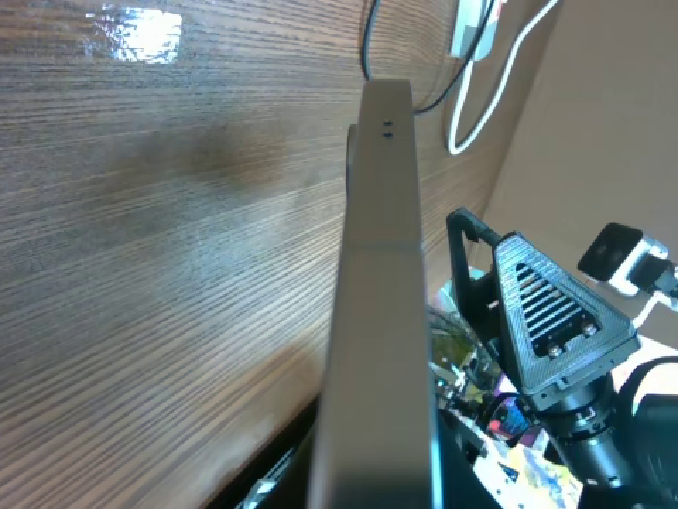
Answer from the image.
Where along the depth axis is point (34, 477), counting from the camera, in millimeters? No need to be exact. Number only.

215

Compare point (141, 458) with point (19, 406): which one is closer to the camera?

point (19, 406)

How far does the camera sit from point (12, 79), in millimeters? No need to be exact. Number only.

142

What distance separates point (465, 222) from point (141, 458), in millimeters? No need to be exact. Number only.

253

